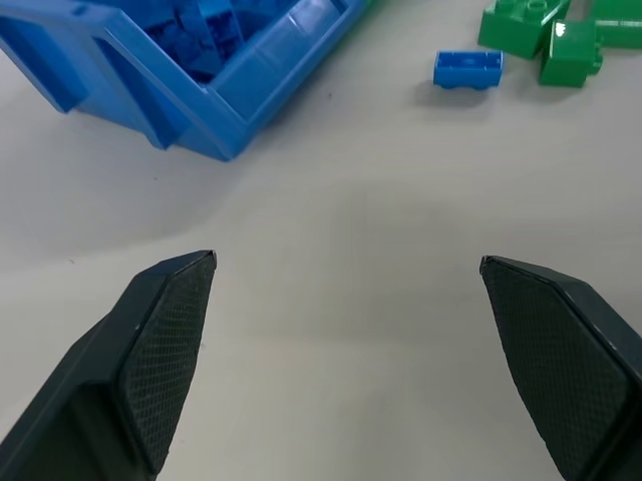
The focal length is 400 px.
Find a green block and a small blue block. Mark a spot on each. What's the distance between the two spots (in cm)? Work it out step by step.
Green block: pixel (572, 57), depth ≈ 18.7 cm
Small blue block: pixel (477, 70), depth ≈ 19.5 cm
Difference across the image ≈ 4.3 cm
Depth difference = 19.5 − 18.7 = 0.8 cm
Distance = √(difference across the image² + depth difference²) = √(4.3² + 0.8²) = 4.4 cm
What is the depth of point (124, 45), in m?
0.158
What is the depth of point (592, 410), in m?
0.063
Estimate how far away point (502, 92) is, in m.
0.202
